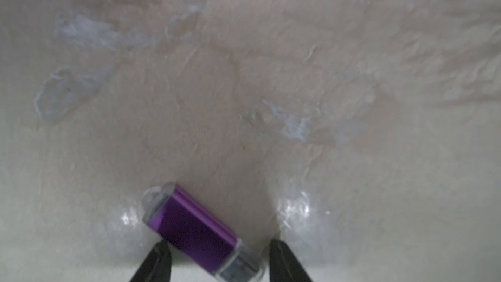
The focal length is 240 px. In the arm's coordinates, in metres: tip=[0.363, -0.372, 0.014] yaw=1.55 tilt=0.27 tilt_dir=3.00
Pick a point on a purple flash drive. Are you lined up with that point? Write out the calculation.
Purple flash drive: pixel (175, 216)
Where the gripper would land: (223, 253)
Gap right in the picture ≈ -0.017 m
Gap up in the picture ≈ 0.020 m
Picture right, in the arm's axes = (cos(yaw), sin(yaw)) = (cos(1.55), sin(1.55)) = (0.021, 1.000)
Picture up, in the arm's axes = (-sin(yaw), cos(yaw)) = (-1.000, 0.021)
Move = gap right * picture right + gap up * picture up = -0.017 * (0.021, 1.000) + 0.020 * (-1.000, 0.021) = (-0.020, -0.017) m
Goal = tip + move = (0.363, -0.372) + (-0.020, -0.017) = (0.343, -0.389) m
Length of the move = sqrt((-0.020)^2 + (-0.017)^2) = 0.026 m
Lined up (within 0.02 m)? 0.026 >= 0.02, so no
